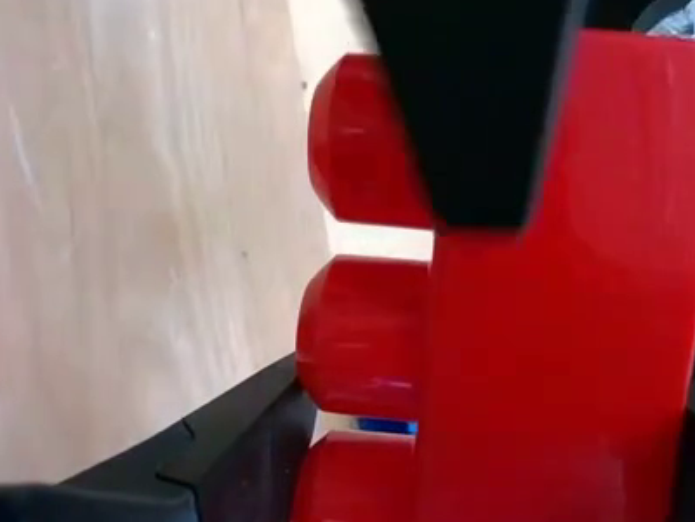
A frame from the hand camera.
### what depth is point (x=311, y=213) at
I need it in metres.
0.26

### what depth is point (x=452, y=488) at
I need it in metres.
0.08

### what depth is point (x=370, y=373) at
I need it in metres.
0.08

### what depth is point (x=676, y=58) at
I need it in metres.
0.07

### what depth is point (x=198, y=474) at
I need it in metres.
0.06

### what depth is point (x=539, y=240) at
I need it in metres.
0.07

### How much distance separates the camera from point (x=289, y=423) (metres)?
0.09

